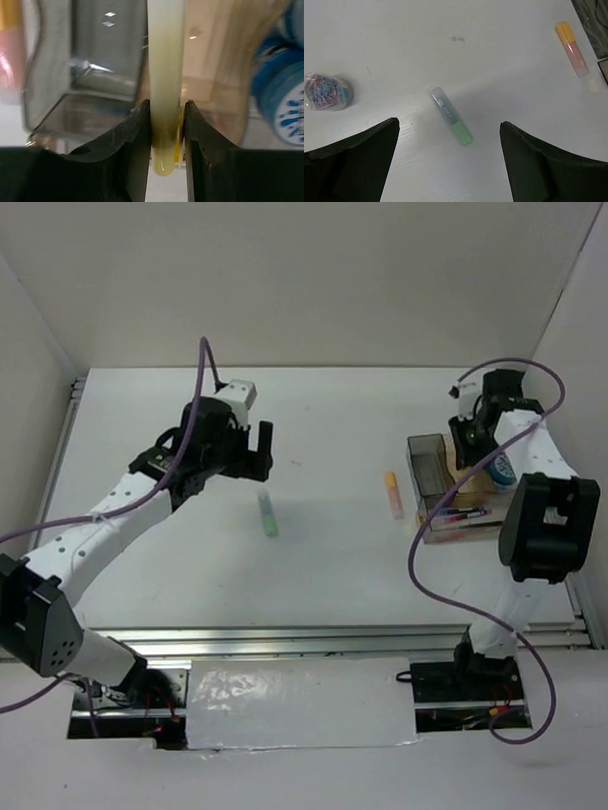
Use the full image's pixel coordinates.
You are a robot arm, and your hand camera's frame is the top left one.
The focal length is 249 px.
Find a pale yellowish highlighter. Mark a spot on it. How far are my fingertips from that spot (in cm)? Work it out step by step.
Where the fingertips would meet: pixel (168, 105), depth ≈ 14.9 cm
Pale yellowish highlighter: pixel (168, 37), depth ≈ 9.9 cm
Ahead = object depth - fingertip depth = 9.9 - 14.9 = -5.0 cm
Right of the fingertips ≈ 0.2 cm
Down from the fingertips ≈ -3.3 cm
Total distance = √(ahead² + right² + down²) = √((-5.0)² + 0.2² + (-3.3)²) = 6.0 cm
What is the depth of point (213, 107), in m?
0.24
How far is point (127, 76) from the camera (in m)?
0.23
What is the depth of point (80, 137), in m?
0.19
